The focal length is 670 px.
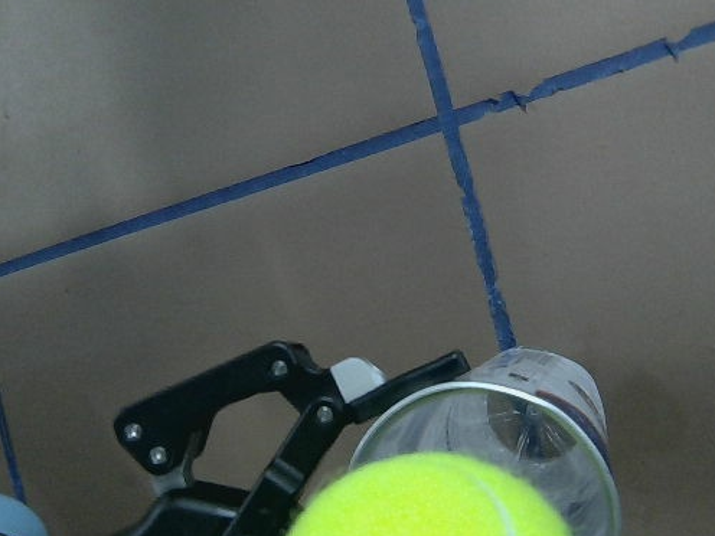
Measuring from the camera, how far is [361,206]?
421 millimetres

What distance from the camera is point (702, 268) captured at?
1.174ft

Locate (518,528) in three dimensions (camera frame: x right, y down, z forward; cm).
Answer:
(3.1, 5.1, 12.9)

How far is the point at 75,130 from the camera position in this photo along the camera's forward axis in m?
0.492

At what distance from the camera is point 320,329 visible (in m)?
0.435

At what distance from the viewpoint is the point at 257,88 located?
1.448 feet

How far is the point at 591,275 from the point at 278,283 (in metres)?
0.197

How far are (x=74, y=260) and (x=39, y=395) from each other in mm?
111

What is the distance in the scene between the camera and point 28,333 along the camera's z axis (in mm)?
516

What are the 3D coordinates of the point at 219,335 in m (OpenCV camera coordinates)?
(-0.095, 0.046, 0.460)

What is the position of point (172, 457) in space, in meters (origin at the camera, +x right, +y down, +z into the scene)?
(-0.063, 0.064, 0.227)

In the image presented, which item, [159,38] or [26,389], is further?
[26,389]

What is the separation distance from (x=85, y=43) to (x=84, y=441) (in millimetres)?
293

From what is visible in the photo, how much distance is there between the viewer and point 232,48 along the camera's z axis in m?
0.446

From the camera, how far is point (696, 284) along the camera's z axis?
1.178ft

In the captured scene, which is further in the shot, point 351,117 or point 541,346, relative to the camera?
point 351,117

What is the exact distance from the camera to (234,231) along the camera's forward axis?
0.452 m

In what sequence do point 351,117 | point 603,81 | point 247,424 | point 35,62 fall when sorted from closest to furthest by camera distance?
point 603,81 → point 351,117 → point 247,424 → point 35,62

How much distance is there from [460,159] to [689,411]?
0.630 feet

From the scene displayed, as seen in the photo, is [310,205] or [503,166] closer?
[503,166]

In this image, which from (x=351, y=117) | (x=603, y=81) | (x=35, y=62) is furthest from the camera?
(x=35, y=62)

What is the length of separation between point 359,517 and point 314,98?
0.334 m

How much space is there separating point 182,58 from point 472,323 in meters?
0.265
